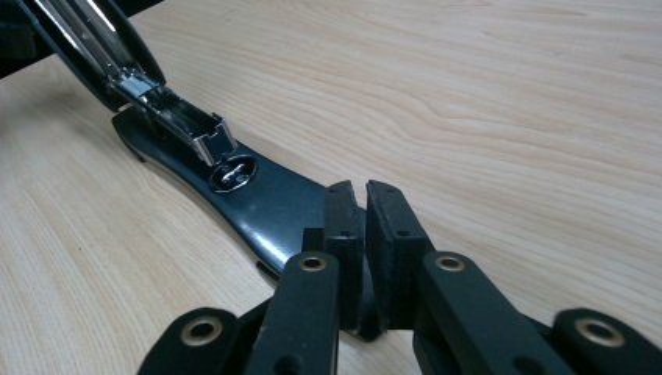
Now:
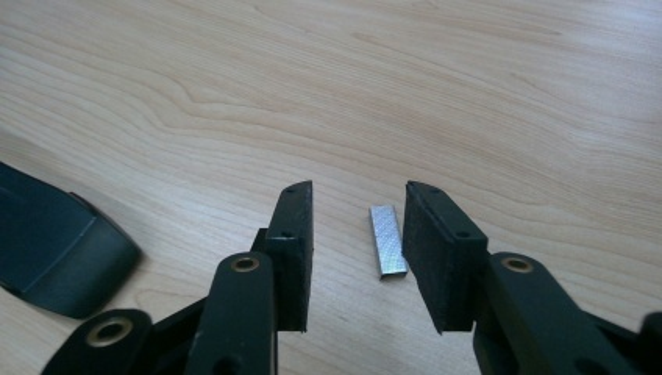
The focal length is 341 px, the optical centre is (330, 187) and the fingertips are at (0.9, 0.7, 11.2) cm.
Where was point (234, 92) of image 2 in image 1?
[487, 110]
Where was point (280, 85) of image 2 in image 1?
[542, 104]
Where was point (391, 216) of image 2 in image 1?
out of view
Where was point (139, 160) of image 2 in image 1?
[390, 168]
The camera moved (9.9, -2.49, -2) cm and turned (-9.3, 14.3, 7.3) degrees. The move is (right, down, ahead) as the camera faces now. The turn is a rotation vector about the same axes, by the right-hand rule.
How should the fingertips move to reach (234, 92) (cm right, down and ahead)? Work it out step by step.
Same point in image 1: (487, 110)
Lens distortion: small
Without the rotation = (487, 110) rotated by (9.3, -14.3, -7.3) degrees = (384, 43)
Parallax in x = 384 − 234 = 150 px
Pixels from centre = 384 − 330 = 54 px
Depth = (focal length × move right − pixels from centre × move ahead) / parallax = (341 × 9.9 − 54 × (-2)) / 150 = (3375.9 − (-108)) / 150 = 3483.9 / 150 = 23.2 cm
Right of the camera = (x − centre x) × depth / focal length = (234 − 330) × 23.2 / 341 = -6.5 cm
Down from the camera = (y − centre y) × depth / focal length = (92 − 187) × 23.2 / 341 = -6.5 cm
From the fingertips = (right, down, depth) − fingertips = (-6.5, -6.5, 23.2) − (0.9, 0.7, 11.2) = (-7.4, -7.2, 12.0) cm
Between the fingers? no
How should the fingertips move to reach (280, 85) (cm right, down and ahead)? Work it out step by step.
Same point in image 1: (542, 104)
Lens distortion: small
Without the rotation = (542, 104) rotated by (9.3, -14.3, -7.3) degrees = (432, 35)
Parallax in x = 432 − 280 = 152 px
Pixels from centre = 432 − 330 = 102 px
Depth = (focal length × move right − pixels from centre × move ahead) / parallax = (341 × 9.9 − 102 × (-2)) / 152 = (3375.9 − (-204)) / 152 = 3579.9 / 152 = 23.6 cm
Right of the camera = (x − centre x) × depth / focal length = (280 − 330) × 23.6 / 341 = -3.5 cm
Down from the camera = (y − centre y) × depth / focal length = (85 − 187) × 23.6 / 341 = -7.1 cm
From the fingertips = (right, down, depth) − fingertips = (-3.5, -7.1, 23.6) − (0.9, 0.7, 11.2) = (-4.4, -7.8, 12.4) cm
Between the fingers? no
